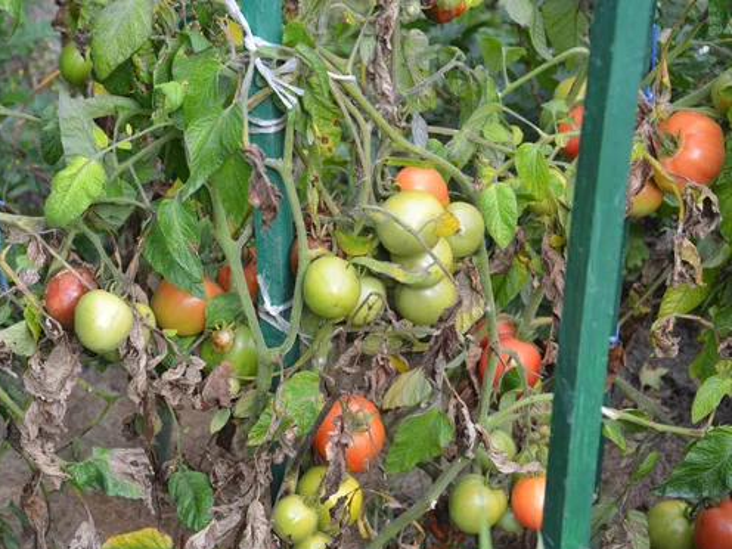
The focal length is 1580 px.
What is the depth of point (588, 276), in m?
1.133
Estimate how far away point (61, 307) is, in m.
1.423
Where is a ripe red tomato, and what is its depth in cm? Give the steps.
Pixel: (692, 149)
Endpoints: (691, 179), (694, 111)
Span in pixels = √((694 − 691)² + (179 − 111)²) = 68 px
Physical span ≈ 6.6 cm
Depth = focal length × physical span ÷ span in pixels = 1580 × 6.6 ÷ 68 = 153.4 cm
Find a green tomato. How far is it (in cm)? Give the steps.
Pixel: (340, 498)
Endpoints: (303, 475), (357, 518)
Span in pixels = √((357 − 303)² + (518 − 475)²) = 69 px
Physical span ≈ 6.5 cm
Depth = focal length × physical span ÷ span in pixels = 1580 × 6.5 ÷ 69 = 148.8 cm
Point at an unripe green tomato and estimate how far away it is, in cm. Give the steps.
Pixel: (412, 219)
Endpoints: (387, 248), (431, 195)
Span in pixels = √((431 − 387)² + (248 − 195)²) = 69 px
Physical span ≈ 6.1 cm
Depth = focal length × physical span ÷ span in pixels = 1580 × 6.1 ÷ 69 = 139.7 cm
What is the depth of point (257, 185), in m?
1.370
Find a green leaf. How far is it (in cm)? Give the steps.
Pixel: (176, 247)
Endpoints: (164, 199), (188, 292)
Span in pixels = √((188 − 164)² + (292 − 199)²) = 96 px
Physical span ≈ 8.5 cm
Depth = focal length × physical span ÷ span in pixels = 1580 × 8.5 ÷ 96 = 139.9 cm
